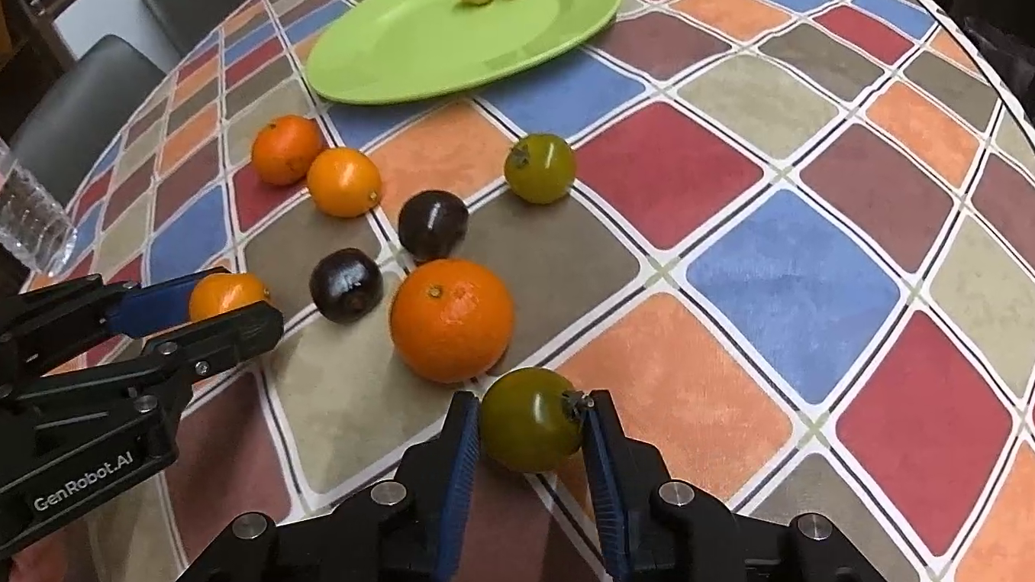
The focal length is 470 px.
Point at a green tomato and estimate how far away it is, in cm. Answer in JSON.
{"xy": [538, 169], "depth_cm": 17.3}
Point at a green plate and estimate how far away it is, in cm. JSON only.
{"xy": [411, 42], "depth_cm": 28.9}
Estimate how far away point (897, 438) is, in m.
0.114
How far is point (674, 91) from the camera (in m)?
0.218
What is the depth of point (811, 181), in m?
0.174
